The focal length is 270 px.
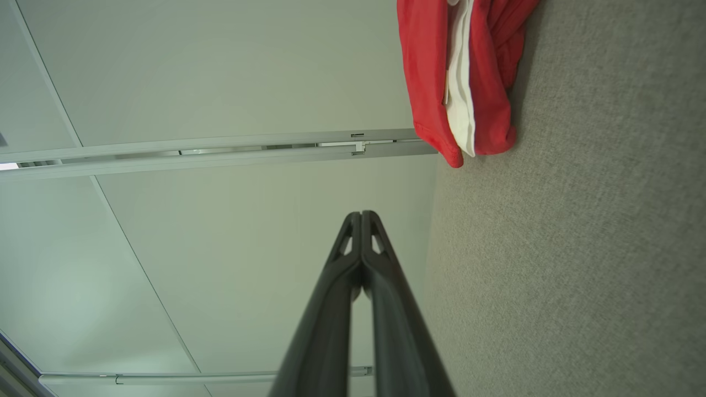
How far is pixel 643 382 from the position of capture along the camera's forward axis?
4.27 inches

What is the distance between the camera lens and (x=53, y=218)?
741mm

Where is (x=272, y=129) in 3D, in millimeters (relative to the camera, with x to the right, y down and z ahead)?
(-190, -156, 638)

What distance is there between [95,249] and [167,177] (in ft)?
1.253

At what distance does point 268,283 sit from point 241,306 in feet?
0.476

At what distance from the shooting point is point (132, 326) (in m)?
0.926

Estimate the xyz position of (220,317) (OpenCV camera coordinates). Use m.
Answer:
(-0.442, 0.407, 0.897)

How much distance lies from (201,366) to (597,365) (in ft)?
4.191

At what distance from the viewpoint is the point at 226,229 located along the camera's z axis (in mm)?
747

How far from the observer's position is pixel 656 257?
107 mm

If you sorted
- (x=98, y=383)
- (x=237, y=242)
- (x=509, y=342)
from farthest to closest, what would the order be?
(x=98, y=383)
(x=237, y=242)
(x=509, y=342)

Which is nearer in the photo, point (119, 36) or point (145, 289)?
point (119, 36)

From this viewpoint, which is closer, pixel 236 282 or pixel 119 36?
pixel 119 36

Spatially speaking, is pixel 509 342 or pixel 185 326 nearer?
pixel 509 342

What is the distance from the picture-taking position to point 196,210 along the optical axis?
72.2cm

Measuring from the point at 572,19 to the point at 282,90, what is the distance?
556mm

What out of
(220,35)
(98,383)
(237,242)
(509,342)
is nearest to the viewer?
(509,342)

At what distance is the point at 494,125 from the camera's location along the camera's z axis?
0.198 metres

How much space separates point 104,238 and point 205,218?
33.9 centimetres

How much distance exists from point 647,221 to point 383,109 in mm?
547

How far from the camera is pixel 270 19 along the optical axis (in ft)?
1.787

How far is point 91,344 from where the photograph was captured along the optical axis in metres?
0.968

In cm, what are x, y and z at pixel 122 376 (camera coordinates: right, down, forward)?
(-94.2, 73.9, 104.6)
